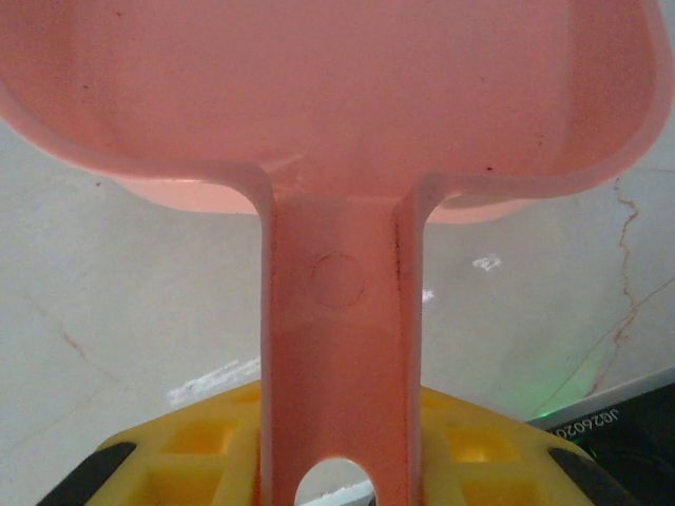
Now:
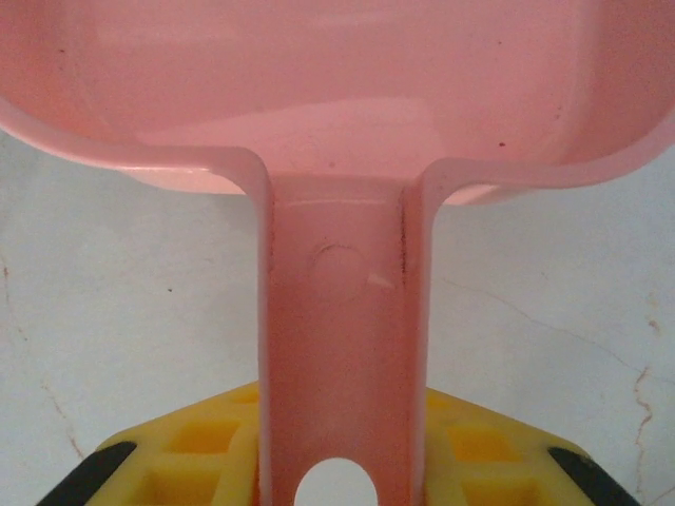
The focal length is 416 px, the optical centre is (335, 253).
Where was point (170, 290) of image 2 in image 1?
[97, 184]
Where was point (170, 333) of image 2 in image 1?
[111, 226]
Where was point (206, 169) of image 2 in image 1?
moved
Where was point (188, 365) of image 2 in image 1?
[137, 252]
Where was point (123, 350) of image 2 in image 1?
[76, 250]
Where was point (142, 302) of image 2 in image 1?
[76, 201]
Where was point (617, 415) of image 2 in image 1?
[595, 220]
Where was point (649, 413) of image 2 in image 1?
[632, 211]
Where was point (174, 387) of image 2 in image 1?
[132, 275]
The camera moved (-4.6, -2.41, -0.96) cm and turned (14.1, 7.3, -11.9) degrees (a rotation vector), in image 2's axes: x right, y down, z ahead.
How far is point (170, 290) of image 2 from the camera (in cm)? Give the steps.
In image 1: (97, 184)
Lens distortion: small
Corrected for the turn = (97, 184) rotated by (-14.1, -7.3, 11.9) degrees = (39, 229)
Parallax in x = 39 - 170 = -131 px
Pixels from centre = 39 - 335 = -296 px
Depth = (focal length * move right - pixels from centre * move ahead) / parallax = (416 * (-4.6) - (-296) * (-0.96)) / (-131) = (-1913.6 - 284.16) / (-131) = -2197.76 / (-131) = 16.8 cm
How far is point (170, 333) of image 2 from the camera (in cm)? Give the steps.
In image 1: (111, 226)
Lens distortion: small
Corrected for the turn = (111, 226) rotated by (-14.1, -7.3, 11.9) degrees = (38, 275)
Parallax in x = 38 - 170 = -132 px
Pixels from centre = 38 - 335 = -297 px
Depth = (focal length * move right - pixels from centre * move ahead) / parallax = (416 * (-4.6) - (-297) * (-0.96)) / (-132) = (-1913.6 - 285.12) / (-132) = -2198.72 / (-132) = 16.7 cm
